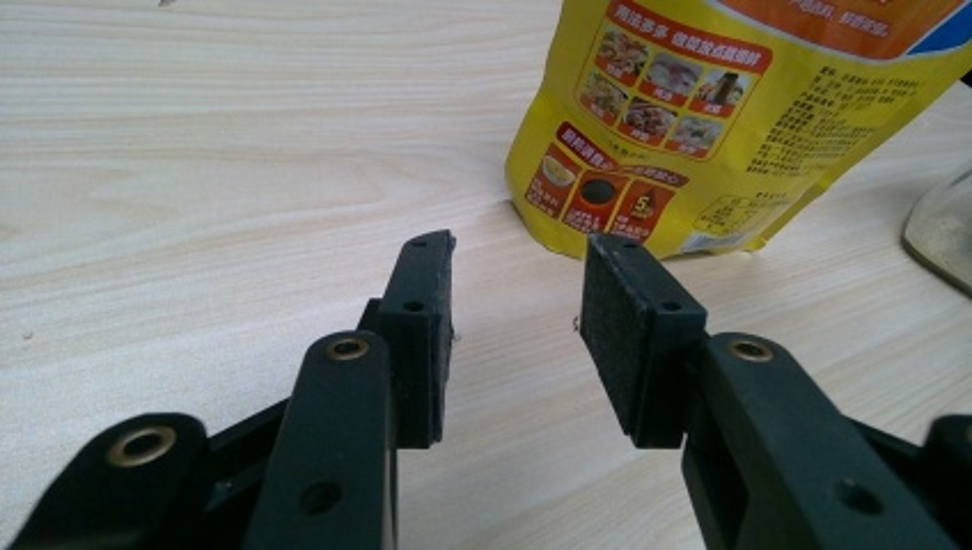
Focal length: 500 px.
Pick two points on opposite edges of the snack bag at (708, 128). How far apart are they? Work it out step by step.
Real span ~ 12.9 cm
Opposite edges: (521, 128), (897, 128)
Span in pixels = 897 - 521 = 376 px
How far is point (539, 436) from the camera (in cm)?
15.4
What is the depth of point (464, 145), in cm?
23.1
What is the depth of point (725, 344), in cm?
7.5
